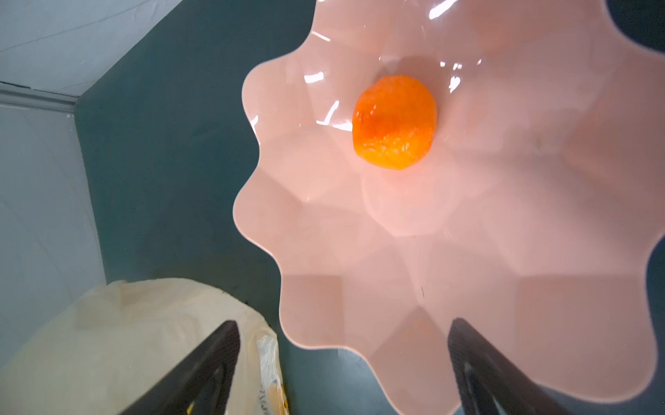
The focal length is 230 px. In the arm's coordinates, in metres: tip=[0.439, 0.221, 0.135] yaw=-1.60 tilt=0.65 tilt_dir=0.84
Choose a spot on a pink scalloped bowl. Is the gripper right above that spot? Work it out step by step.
Pink scalloped bowl: at (468, 251)
Going straight down, the gripper lands at: (400, 264)
Error right in the image ~ 0.045 m
Error up in the image ~ 0.014 m
Image right, in the arm's axes = (cos(yaw), sin(yaw)) = (cos(-1.60), sin(-1.60)) = (-0.029, -1.000)
Image up, in the arm's axes = (-sin(yaw), cos(yaw)) = (1.000, -0.029)
Move = error right * image right + error up * image up = 0.045 * (-0.029, -1.000) + 0.014 * (1.000, -0.029) = (0.013, -0.045) m
New position = tip + move = (0.439, 0.221) + (0.013, -0.045) = (0.452, 0.176) m
Length of the move = sqrt(0.013**2 + (-0.045)**2) = 0.047 m
Lined up (within 0.02 m)? 0.047 >= 0.02, so no
